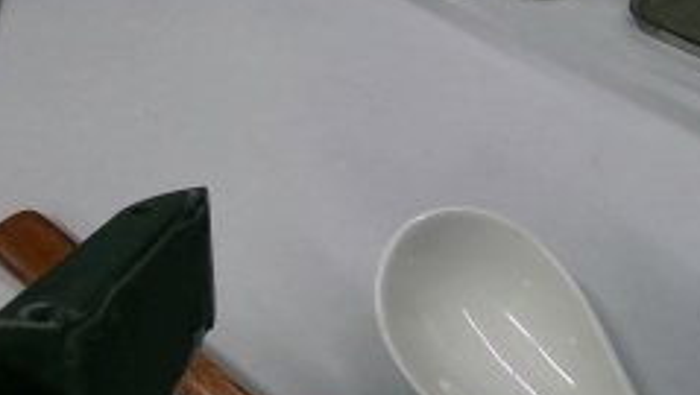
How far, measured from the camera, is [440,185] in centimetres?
17.3

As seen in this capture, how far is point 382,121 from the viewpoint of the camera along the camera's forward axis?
193mm

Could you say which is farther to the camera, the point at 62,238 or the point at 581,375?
the point at 62,238

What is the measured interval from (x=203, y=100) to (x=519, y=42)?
107 mm

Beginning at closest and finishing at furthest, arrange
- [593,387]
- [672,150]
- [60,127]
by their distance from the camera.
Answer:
[593,387], [672,150], [60,127]

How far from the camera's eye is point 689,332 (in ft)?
0.441

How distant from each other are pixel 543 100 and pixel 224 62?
0.362 feet

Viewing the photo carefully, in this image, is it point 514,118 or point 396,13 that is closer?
point 514,118

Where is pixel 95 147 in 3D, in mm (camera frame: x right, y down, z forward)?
(-80, -16, 207)

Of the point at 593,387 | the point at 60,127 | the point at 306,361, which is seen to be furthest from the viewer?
the point at 60,127

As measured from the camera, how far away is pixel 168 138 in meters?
0.204

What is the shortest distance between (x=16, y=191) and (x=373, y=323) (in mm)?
121

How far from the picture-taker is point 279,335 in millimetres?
152

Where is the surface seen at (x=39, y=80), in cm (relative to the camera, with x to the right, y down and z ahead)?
(-11.1, -4.2, 23.6)

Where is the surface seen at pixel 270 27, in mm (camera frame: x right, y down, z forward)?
(-29, -63, 235)

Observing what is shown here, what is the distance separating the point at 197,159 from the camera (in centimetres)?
19.5

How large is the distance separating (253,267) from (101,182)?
62mm

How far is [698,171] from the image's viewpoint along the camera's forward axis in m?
0.161

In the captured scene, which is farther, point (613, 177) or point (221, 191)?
point (221, 191)

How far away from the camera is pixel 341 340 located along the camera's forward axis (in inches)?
5.83

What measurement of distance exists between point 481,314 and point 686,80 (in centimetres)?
10.7

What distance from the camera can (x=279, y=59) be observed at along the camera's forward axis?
8.70 inches
